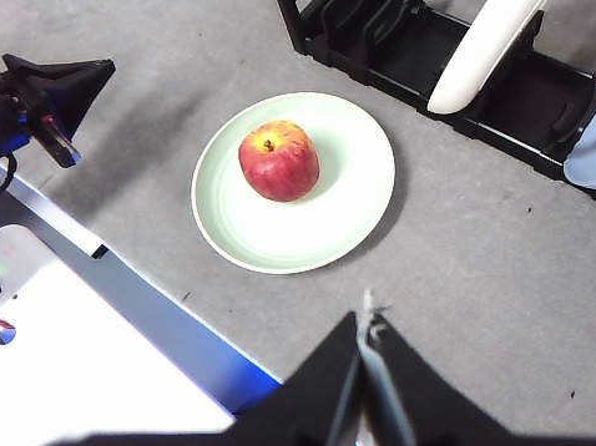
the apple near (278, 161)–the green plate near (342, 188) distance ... 8.0 cm
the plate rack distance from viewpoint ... 57.7 cm
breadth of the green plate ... 20.1 cm
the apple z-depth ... 49.5 cm
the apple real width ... 6.8 cm
